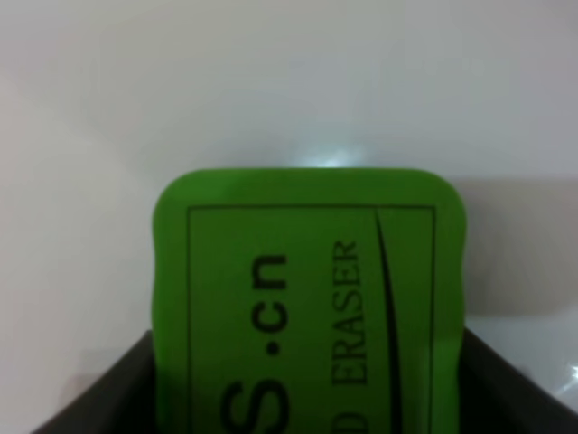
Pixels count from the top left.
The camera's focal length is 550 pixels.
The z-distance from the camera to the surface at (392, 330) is 10cm.
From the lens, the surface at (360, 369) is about 10cm away.
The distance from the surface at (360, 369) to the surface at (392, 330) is 1cm.
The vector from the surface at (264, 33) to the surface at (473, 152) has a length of 5cm.
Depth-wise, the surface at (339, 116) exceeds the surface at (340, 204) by 3cm.
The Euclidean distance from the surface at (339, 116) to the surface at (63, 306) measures 8cm.
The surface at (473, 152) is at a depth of 13cm.
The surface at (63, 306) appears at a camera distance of 13cm.
